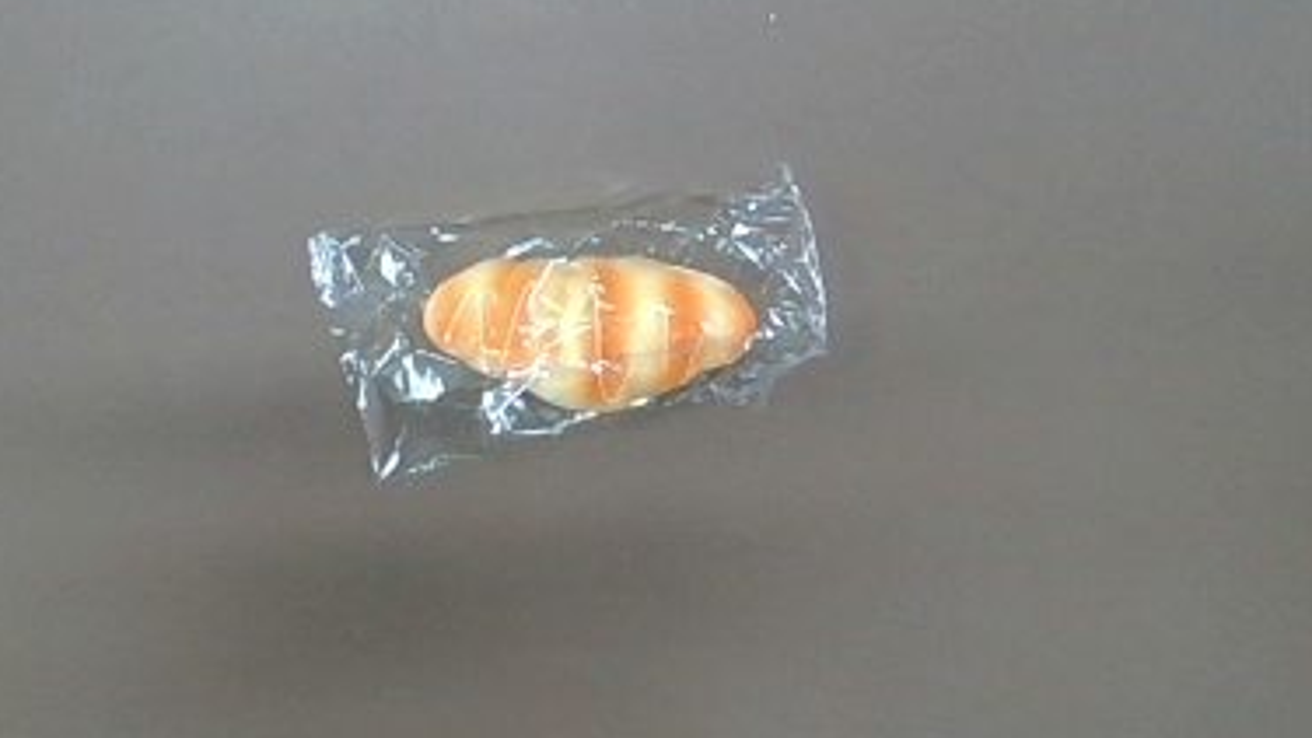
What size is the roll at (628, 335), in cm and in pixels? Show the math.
True size: about 13.6 cm
Edge pixels: (428, 335), (753, 335)
Size in pixels = 753 - 428 = 325 px
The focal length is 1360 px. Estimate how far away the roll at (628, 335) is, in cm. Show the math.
Depth = focal length * true size / size in pixels = 1360 * 13.6 / 325 = 56.9 cm
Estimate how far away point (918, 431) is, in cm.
58.4
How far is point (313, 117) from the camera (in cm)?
55.7
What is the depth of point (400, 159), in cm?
56.1
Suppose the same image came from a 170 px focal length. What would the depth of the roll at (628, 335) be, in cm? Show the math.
Depth = focal length * true size / size in pixels = 170 * 13.6 / 325 = 7.1 cm
